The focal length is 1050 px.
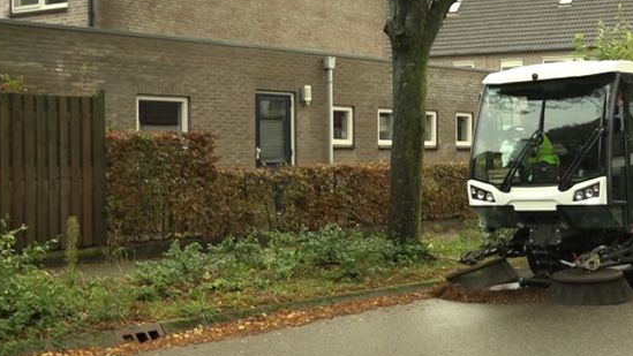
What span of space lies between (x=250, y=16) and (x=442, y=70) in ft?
15.6

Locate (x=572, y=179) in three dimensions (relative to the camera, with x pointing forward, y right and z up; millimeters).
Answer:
(11046, 2739, -15)

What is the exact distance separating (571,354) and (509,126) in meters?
4.21

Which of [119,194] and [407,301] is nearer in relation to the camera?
[407,301]

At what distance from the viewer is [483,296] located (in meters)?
11.4

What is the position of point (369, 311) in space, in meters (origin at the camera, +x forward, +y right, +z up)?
(10.69, 0.54, -1.36)

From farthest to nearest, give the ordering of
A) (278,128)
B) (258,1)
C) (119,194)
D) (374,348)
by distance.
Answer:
(258,1), (278,128), (119,194), (374,348)

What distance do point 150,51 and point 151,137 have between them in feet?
15.0

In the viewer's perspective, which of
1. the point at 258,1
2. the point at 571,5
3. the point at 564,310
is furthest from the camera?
the point at 571,5

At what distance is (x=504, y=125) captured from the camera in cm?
1183

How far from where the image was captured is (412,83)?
13.2m

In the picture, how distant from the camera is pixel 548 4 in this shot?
4851cm

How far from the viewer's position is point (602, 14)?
151 feet

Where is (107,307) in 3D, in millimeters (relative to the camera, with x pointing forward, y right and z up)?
(9482, -1819, -1132)

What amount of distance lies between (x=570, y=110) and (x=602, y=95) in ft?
1.30

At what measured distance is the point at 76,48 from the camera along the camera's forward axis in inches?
669

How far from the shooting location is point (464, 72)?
25.5m

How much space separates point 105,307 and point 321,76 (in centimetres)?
1256

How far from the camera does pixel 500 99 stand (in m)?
11.9

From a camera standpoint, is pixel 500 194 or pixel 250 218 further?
pixel 250 218

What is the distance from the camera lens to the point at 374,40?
29.3 m

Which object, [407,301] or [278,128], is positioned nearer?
[407,301]

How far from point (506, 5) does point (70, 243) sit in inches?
1642
